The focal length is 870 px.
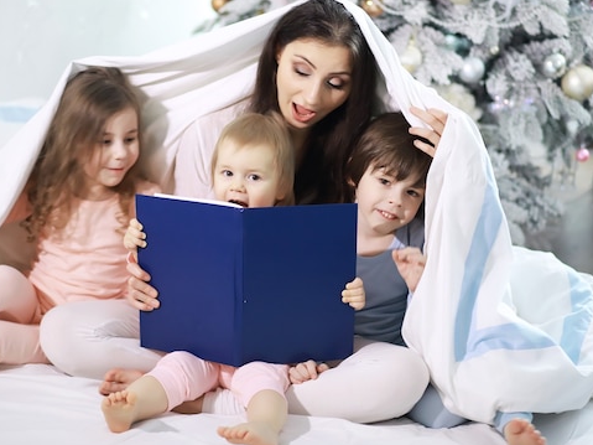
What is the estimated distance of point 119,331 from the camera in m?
1.49

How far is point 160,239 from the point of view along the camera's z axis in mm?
1368

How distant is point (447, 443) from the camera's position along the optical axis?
128cm

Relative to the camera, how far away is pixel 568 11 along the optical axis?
239 centimetres

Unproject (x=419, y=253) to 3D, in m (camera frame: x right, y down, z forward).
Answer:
(0.20, 0.05, 1.43)

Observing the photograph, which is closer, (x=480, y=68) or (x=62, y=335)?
(x=62, y=335)

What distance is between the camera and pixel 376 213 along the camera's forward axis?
1.52m

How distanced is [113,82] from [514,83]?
1207mm

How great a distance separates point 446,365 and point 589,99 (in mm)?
1390

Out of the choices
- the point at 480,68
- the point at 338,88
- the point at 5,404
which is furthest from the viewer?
the point at 480,68

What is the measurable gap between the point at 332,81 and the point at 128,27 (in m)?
1.48

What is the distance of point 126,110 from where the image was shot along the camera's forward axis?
1.62 metres

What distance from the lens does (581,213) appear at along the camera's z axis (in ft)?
10.7

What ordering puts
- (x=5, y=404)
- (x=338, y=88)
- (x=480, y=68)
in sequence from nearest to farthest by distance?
(x=5, y=404)
(x=338, y=88)
(x=480, y=68)

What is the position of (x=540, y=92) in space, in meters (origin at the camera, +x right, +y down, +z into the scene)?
(0.66, -0.35, 2.37)

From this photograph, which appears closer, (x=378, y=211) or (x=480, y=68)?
(x=378, y=211)

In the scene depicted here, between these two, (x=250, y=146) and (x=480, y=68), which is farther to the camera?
(x=480, y=68)

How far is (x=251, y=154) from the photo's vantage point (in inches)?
57.3

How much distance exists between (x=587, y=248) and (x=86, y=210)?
179 cm

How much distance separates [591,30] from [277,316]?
57.0 inches

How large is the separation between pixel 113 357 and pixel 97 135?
43 cm

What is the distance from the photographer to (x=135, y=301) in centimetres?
140

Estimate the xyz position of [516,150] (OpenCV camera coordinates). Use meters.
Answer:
(0.63, -0.21, 2.51)
